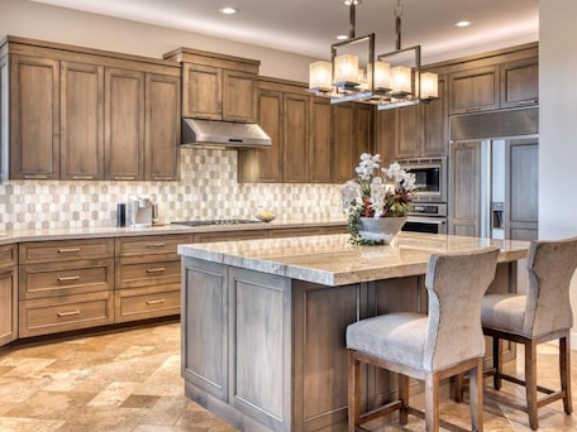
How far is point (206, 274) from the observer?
3.12 m

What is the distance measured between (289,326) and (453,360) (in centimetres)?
74

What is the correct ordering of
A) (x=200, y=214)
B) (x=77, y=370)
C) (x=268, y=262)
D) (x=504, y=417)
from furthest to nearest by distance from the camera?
(x=200, y=214)
(x=77, y=370)
(x=504, y=417)
(x=268, y=262)

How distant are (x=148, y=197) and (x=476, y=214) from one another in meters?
3.38

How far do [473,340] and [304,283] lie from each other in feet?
2.68

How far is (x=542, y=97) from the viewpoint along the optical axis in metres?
4.69

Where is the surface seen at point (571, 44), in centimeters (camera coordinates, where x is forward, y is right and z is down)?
(449, 225, -136)

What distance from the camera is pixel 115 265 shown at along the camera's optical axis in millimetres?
4916

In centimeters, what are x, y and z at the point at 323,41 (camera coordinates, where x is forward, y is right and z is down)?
(645, 40, -201)

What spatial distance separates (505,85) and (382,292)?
3654mm

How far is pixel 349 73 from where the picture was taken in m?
3.37

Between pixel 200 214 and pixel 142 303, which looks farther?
pixel 200 214

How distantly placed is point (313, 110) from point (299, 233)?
1633mm

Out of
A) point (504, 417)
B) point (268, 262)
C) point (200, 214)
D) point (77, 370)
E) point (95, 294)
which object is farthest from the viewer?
point (200, 214)

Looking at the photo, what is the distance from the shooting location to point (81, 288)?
4743 mm

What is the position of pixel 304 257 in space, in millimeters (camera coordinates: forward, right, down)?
(2791, 79, 207)

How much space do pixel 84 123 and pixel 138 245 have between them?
3.93ft

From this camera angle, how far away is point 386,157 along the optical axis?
7033 mm

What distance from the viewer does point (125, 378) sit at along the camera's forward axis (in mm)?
3743

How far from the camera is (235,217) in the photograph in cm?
645

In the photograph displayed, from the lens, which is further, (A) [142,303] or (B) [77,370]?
(A) [142,303]

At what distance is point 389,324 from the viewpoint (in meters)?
2.61

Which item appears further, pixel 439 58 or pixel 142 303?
pixel 439 58
